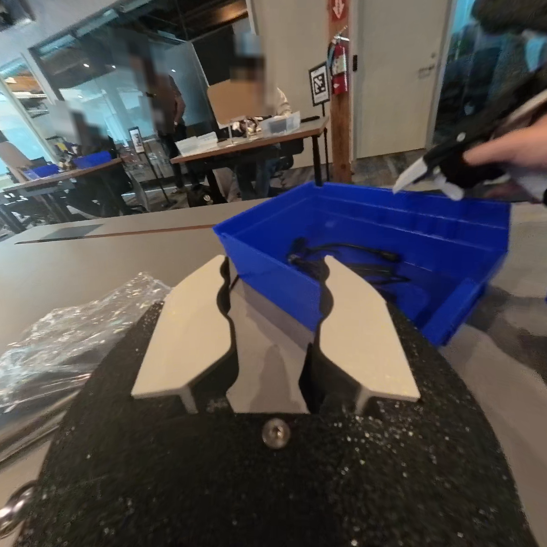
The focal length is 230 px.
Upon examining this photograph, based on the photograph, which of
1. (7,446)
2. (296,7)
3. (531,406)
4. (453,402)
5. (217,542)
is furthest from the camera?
(296,7)

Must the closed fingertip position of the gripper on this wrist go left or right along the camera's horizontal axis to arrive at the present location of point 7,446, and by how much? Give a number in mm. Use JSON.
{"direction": "left", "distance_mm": 270}

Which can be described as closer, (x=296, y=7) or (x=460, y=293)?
(x=460, y=293)

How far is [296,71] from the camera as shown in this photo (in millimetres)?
3043

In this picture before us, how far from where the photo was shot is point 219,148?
5.672ft

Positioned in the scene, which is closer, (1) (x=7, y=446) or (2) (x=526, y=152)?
(2) (x=526, y=152)

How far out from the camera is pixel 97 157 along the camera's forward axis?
2.470 m

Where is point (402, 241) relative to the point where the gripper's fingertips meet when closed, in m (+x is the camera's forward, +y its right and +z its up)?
(0.188, 0.186, 0.038)

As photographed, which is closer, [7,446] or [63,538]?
[63,538]

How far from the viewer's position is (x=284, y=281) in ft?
0.813

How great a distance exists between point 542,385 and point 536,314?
0.289ft

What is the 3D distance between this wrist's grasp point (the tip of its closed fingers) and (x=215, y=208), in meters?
0.647

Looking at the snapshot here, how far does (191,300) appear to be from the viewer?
92 millimetres

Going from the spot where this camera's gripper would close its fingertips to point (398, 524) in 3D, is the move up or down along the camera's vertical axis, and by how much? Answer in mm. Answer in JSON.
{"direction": "down", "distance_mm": 51}

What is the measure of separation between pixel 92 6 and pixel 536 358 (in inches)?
215.08

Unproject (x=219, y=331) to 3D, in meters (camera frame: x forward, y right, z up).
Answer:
(0.079, -0.019, -0.020)

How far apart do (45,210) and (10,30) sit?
3.079 m

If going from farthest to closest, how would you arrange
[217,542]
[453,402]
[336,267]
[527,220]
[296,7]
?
[296,7], [527,220], [336,267], [453,402], [217,542]

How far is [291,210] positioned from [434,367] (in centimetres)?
37.1

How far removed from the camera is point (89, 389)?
6.2 centimetres

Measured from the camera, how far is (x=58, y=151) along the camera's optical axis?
470.7 cm

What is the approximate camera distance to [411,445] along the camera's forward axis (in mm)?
48

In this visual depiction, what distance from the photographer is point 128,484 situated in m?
0.043

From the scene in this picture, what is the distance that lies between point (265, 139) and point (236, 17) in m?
2.729

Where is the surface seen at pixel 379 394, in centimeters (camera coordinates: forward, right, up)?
(6.1, 2.8, -3.2)

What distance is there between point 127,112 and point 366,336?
5447mm

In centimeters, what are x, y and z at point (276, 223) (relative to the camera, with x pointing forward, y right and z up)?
(40.3, 0.5, 8.8)
